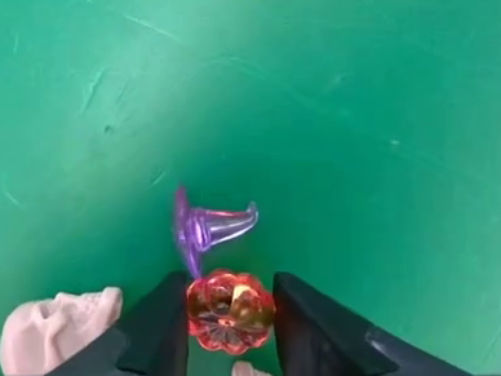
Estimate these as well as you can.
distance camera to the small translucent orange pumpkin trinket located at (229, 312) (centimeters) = 10
